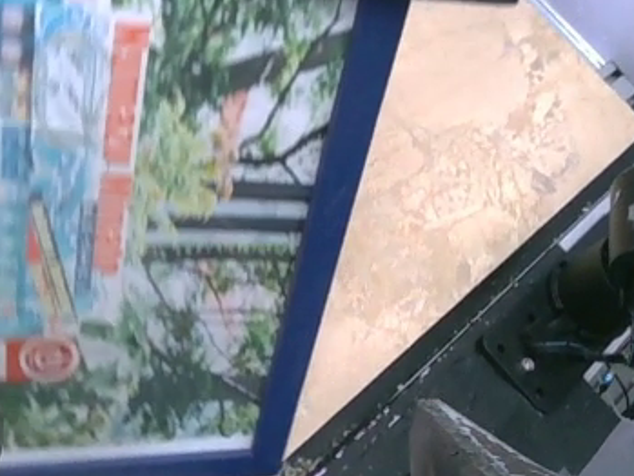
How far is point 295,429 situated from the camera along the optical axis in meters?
0.486

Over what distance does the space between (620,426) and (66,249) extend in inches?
16.75

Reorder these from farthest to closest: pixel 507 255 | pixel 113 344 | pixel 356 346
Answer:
pixel 507 255
pixel 356 346
pixel 113 344

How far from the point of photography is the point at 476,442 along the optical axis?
118 millimetres

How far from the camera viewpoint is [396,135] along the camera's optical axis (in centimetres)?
62.8

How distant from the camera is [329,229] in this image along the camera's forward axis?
0.380 meters

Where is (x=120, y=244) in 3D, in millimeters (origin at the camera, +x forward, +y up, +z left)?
(348, -3, 89)

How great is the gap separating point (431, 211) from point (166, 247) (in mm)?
294

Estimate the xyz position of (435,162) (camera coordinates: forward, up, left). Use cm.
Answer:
(63.0, 5.8, -9.1)

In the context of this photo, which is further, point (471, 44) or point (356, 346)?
point (471, 44)

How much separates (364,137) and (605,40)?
554 mm

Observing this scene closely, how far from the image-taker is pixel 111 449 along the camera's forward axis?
41.0 cm

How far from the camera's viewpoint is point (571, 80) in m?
0.734

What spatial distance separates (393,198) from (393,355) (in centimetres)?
12.6

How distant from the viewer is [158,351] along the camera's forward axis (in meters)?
0.386

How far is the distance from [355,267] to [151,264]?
224 mm

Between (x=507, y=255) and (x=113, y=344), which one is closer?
(x=113, y=344)

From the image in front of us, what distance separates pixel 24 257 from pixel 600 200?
0.501 m

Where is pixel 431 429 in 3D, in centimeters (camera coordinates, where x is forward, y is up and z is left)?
(13.4, -3.3, -1.9)

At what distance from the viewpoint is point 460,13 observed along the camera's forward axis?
722 millimetres

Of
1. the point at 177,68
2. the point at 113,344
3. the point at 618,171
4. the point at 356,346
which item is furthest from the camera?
the point at 618,171

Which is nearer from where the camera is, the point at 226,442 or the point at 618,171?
the point at 226,442

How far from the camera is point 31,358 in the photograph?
364 mm
